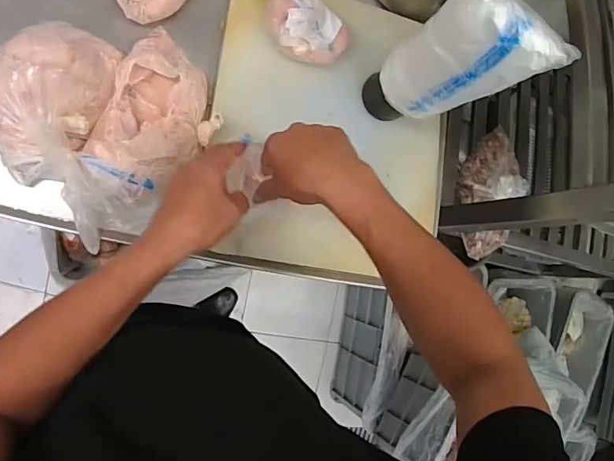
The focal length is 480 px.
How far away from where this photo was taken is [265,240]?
609 mm

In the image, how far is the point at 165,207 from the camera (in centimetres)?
44.1

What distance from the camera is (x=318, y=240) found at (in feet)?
2.09

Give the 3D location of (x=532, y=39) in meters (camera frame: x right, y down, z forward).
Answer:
(0.221, -0.167, 0.395)

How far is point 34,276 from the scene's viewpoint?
1.30 m

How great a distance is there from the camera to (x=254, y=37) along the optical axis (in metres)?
0.61

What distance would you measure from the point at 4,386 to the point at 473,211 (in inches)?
32.45

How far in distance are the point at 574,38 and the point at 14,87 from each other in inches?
30.17

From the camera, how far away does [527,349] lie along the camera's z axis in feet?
4.72

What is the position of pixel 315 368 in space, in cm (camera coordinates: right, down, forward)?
(4.2, 48.0, 164.6)

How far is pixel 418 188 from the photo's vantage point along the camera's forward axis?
2.226 feet

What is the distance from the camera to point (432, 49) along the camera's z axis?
470 mm

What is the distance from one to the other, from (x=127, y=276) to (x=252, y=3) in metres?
0.42

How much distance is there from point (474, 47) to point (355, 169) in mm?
170

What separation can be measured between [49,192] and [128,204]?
110 millimetres

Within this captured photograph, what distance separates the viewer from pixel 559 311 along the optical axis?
1.64 metres

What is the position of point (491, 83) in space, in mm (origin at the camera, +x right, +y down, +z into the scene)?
(200, -145, 466)
